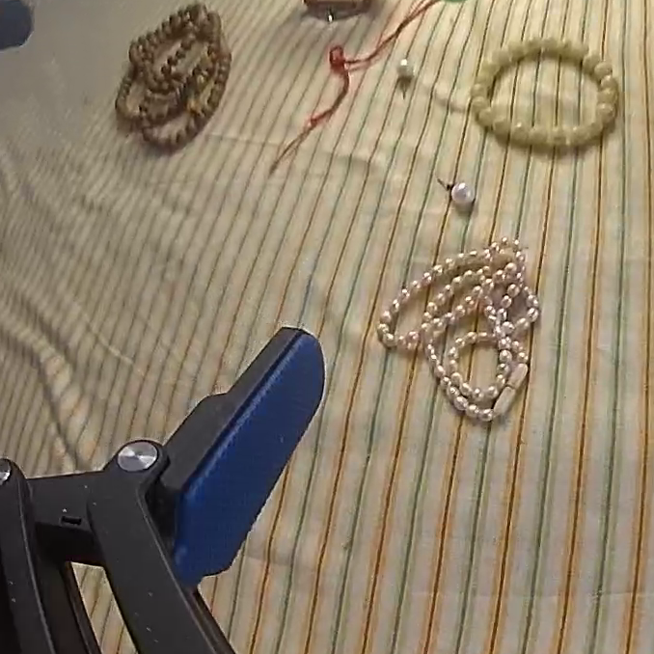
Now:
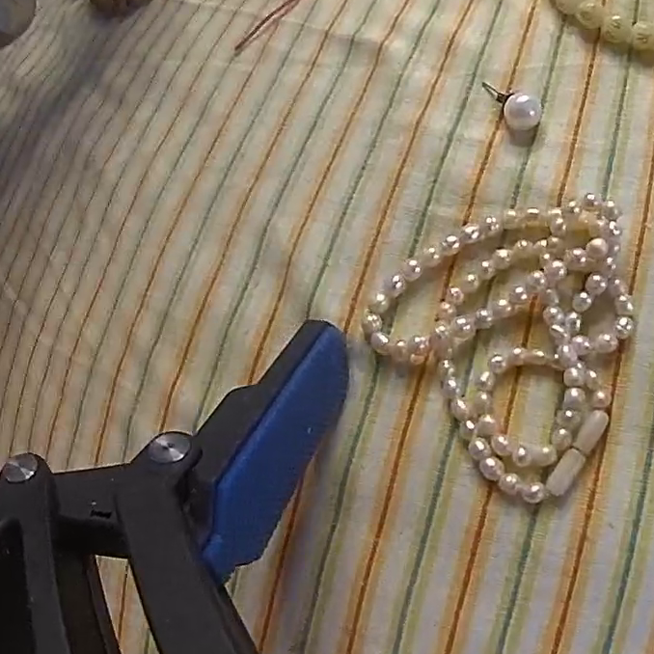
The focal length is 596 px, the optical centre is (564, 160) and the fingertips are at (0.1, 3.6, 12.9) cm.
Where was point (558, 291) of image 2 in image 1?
[491, 297]
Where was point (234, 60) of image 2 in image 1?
[270, 177]
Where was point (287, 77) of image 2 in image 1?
[309, 186]
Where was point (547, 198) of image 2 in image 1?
[482, 244]
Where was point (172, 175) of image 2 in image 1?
[238, 256]
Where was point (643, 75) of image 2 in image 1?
[540, 161]
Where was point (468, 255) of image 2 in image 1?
[437, 282]
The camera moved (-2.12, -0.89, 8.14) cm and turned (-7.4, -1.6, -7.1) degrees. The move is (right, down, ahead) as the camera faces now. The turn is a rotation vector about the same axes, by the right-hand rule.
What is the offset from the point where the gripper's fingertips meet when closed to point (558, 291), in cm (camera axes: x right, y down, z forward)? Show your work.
Match in image 1: (491, 297)
Lens distortion: small
With the camera's turn undone = (491, 297) rotated by (7.4, 1.6, 7.1) degrees = (498, 209)
Disparity in y = 209 - 291 = -82 px
Pixels from centre = 209 - 160 = 49 px
Depth = (focal length · move down - pixels from centre · move ahead) / disparity = (596 · (-0.89) - 49 · 8.14) / (-82) = (-530.44 - 398.86) / (-82) = -929.3 / (-82) = 11.3 cm
Right of the camera = (x - centre x) · depth / focal length = (558 - 564) · 11.3 / 596 = -0.1 cm
Down from the camera = (y - centre y) · depth / focal length = (291 - 160) · 11.3 / 596 = 2.5 cm
From the fingertips = (right, down, depth) - fingertips = (-0.1, 2.5, 11.3) - (0.1, 3.6, 12.9) = (-0.2, -1.1, -1.6) cm
Between the fingers? maybe
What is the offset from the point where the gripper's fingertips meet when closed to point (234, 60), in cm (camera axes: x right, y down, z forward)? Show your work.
Match in image 1: (270, 177)
Lens distortion: large, but it mostly cancels out here
With the camera's turn undone = (270, 177) rotated by (7.4, 1.6, 7.1) degrees = (293, 65)
Disparity in x = 293 - 234 = 59 px
Pixels from centre = 293 - 564 = -271 px
Depth = (focal length · move right - pixels from centre · move ahead) / disparity = (596 · (-2.12) - (-271) · 8.14) / 59 = (-1263.52 - (-2205.94)) / 59 = 942.42 / 59 = 16.0 cm
Right of the camera ≈ -10.0 cm
Down from the camera ≈ -3.1 cm
From the fingertips = (right, down, depth) - fingertips = (-10.0, -3.1, 16.0) - (0.1, 3.6, 12.9) = (-10.1, -6.7, 3.1) cm
Between the fingers? no
